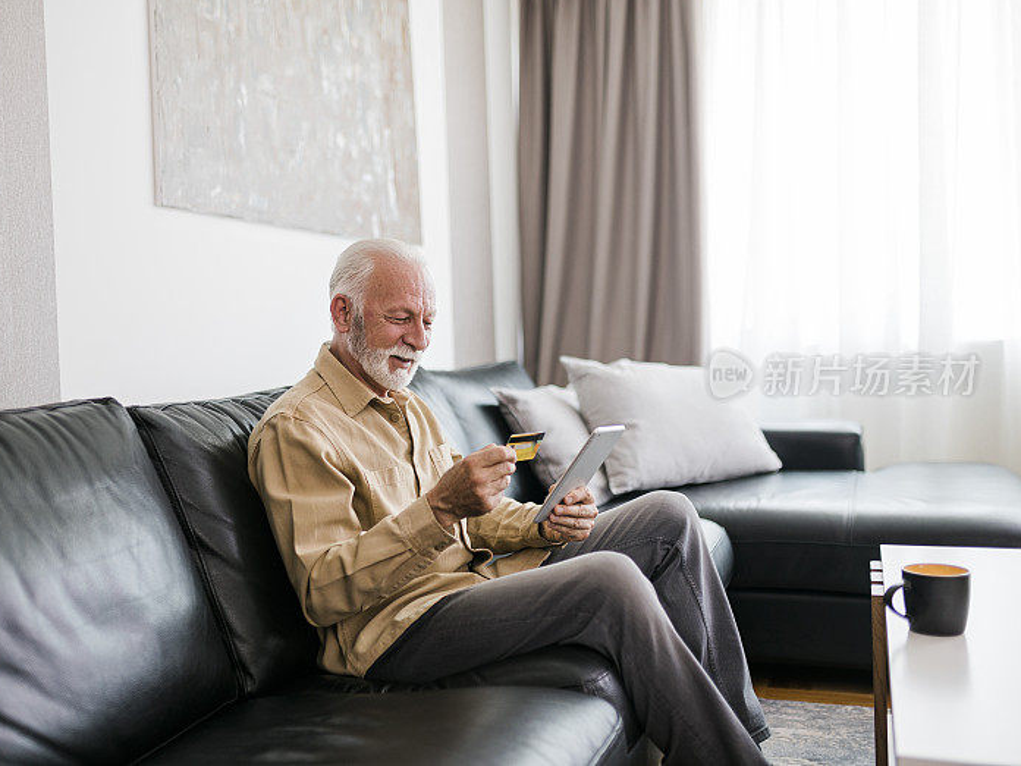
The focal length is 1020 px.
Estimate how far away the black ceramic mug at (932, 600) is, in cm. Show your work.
Edges: (882, 597), (970, 597)
Physical size ≈ 13.3 cm
Apparent size = 970 - 882 = 88 px
Depth = focal length * physical size / apparent size = 1020 * 13.3 / 88 = 154.2 cm
